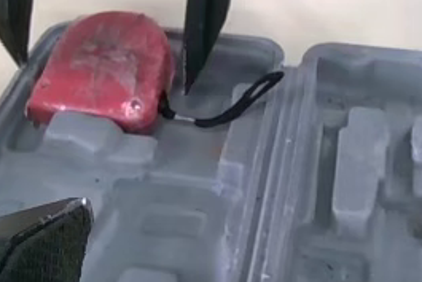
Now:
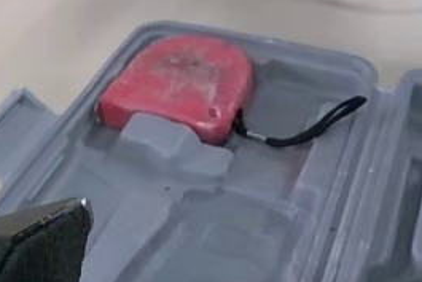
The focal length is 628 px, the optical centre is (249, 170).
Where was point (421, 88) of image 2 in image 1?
[325, 61]
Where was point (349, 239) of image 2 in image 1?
[275, 205]
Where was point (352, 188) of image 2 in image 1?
[272, 159]
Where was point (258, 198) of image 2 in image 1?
[186, 179]
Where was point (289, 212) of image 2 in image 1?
[215, 188]
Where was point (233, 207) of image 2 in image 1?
[163, 190]
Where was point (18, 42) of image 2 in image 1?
out of view
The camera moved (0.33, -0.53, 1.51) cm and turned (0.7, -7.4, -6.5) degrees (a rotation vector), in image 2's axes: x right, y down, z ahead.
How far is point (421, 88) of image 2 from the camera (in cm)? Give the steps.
Match in image 1: (325, 61)
Lens distortion: small
Without the rotation = (325, 61) rotated by (-0.7, 7.4, 6.5) degrees = (421, 80)
Disparity in y = 80 − 88 = -8 px, too small to triangulate
Estimated depth ≈ 27.4 cm
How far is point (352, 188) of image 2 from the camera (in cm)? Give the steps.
Match in image 1: (272, 159)
Lens distortion: small
Without the rotation = (272, 159) rotated by (-0.7, 7.4, 6.5) degrees = (355, 174)
Disparity in y = 174 − 188 = -14 px
Pixels from centre = 174 − 170 = 4 px
Depth = (focal length × move down − pixels from centre × move ahead) ÷ disparity = (628 × (-0.53) − 4 × 1.51) ÷ (-14) = (-332.84 − 6.04) ÷ (-14) = -338.88 ÷ (-14) = 24.2 cm
